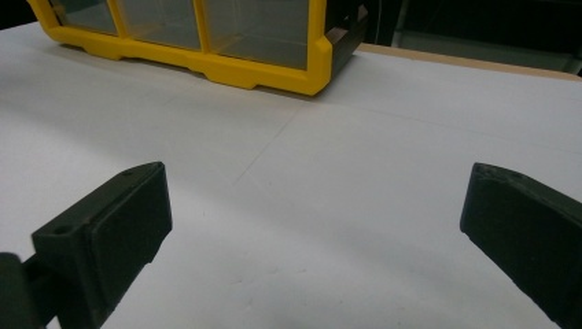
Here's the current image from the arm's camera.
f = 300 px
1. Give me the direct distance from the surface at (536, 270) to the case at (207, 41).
31.3 cm
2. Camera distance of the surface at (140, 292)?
14.2 cm
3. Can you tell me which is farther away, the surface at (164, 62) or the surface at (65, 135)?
the surface at (164, 62)
